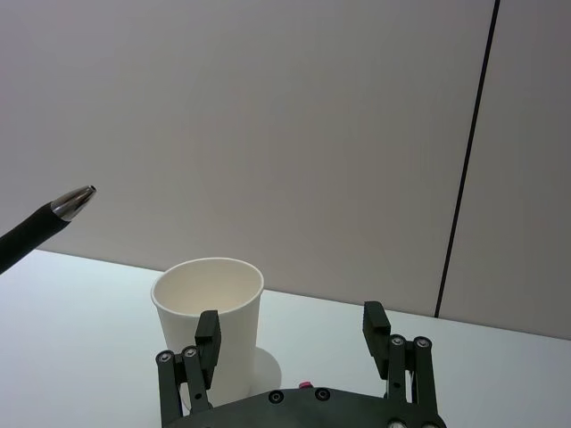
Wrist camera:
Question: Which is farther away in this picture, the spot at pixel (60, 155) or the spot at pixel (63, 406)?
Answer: The spot at pixel (60, 155).

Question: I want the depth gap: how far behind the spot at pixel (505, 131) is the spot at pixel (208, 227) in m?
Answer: Roughly 0.137m.

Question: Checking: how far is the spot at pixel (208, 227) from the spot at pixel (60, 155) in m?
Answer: Roughly 0.238m.

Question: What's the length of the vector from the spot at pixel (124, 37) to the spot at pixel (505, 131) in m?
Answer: Roughly 0.418m.

